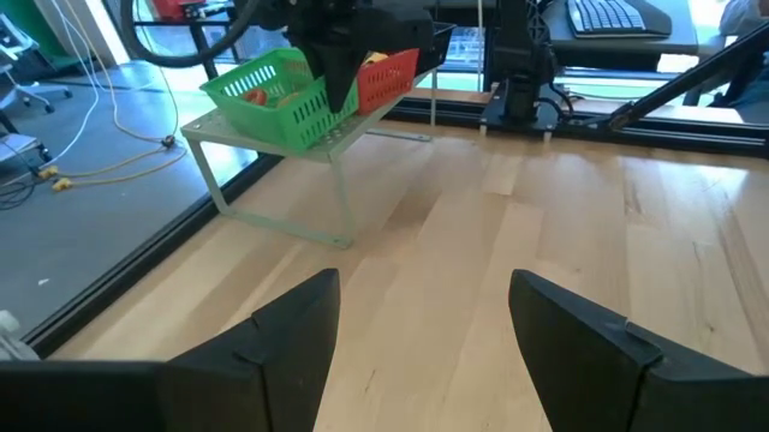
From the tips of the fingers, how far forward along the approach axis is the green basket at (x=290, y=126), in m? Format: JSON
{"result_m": 0.273}
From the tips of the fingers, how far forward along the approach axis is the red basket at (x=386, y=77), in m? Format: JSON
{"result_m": 0.379}
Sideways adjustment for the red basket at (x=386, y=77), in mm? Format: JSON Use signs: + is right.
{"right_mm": -14}
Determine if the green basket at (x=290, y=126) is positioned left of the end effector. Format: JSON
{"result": true}
